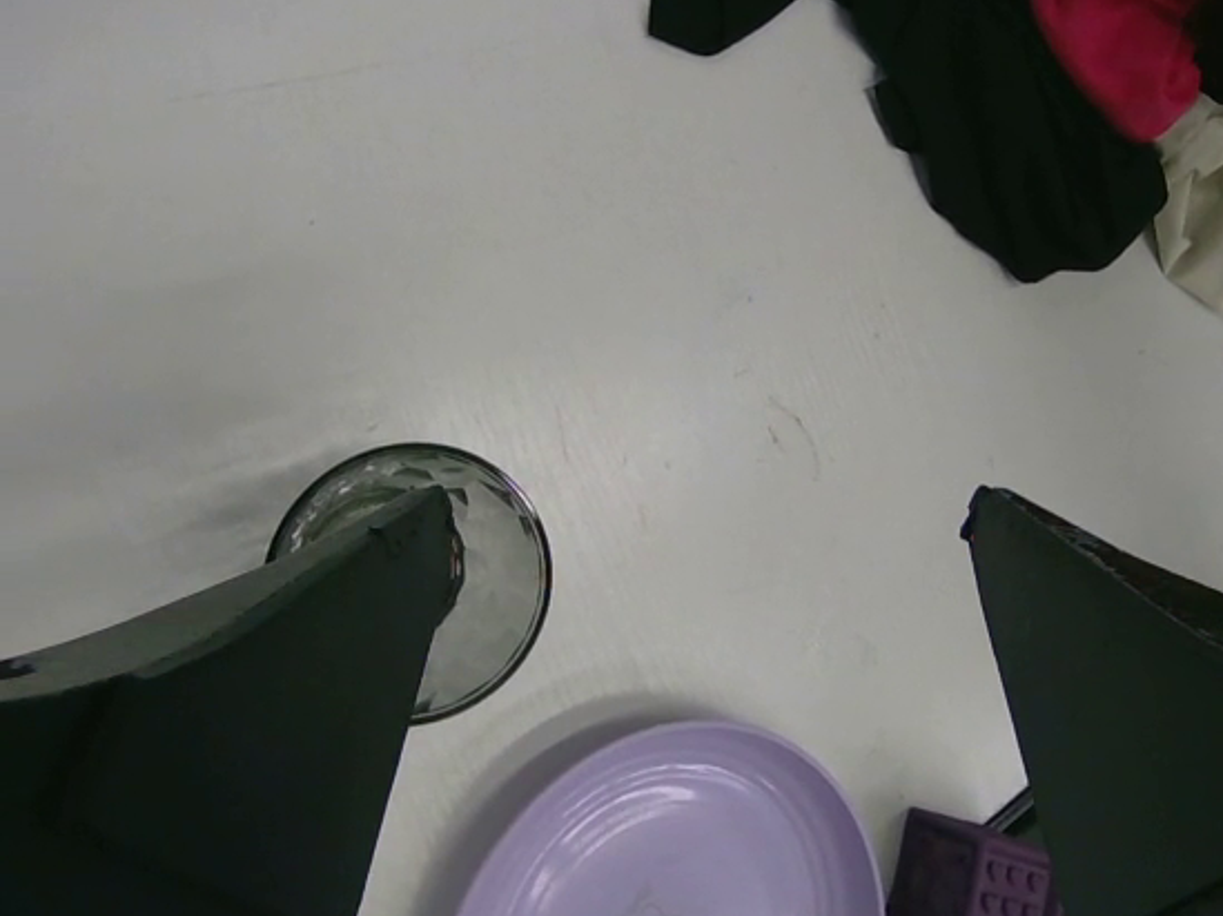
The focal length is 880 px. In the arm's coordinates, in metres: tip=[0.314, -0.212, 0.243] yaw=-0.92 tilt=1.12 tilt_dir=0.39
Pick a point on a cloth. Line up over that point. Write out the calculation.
Cloth: pixel (1110, 12)
Where the gripper would land: (496, 527)
Error right in the image ≈ 0.305 m
Error up in the image ≈ 0.270 m
Image right, in the arm's axes = (cos(yaw), sin(yaw)) = (cos(-0.92), sin(-0.92)) = (0.606, -0.796)
Image up, in the arm's axes = (-sin(yaw), cos(yaw)) = (0.796, 0.606)
Move = error right × image right + error up × image up = 0.305 × (0.606, -0.796) + 0.270 × (0.796, 0.606) = (0.400, -0.079) m
Goal = tip + move = (0.314, -0.212) + (0.400, -0.079) = (0.714, -0.291) m
Length of the move = √(0.400² + (-0.079)²) = 0.408 m
Lined up already (within 0.02 m)? 0.408 ≥ 0.02, so no
